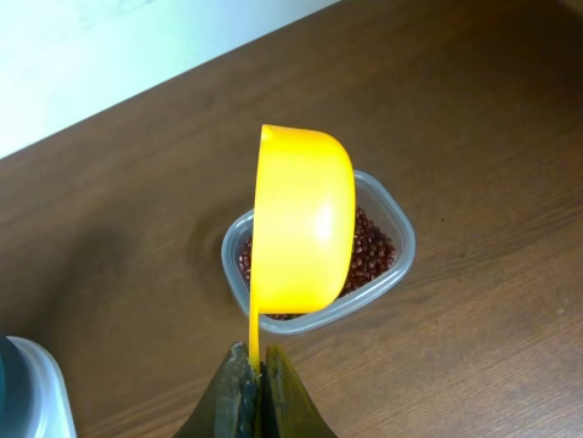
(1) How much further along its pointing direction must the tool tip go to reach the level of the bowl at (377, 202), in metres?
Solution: 0.265m
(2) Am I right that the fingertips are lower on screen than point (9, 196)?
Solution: yes
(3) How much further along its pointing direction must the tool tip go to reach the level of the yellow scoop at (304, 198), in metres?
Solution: 0.021m
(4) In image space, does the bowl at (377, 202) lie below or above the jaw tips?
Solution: above
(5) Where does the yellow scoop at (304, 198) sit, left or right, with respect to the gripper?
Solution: right
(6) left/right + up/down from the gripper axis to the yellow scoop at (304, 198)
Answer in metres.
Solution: 0.011m right and 0.034m up
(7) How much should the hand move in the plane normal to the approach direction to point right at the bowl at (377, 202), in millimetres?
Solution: 104mm right and 66mm down
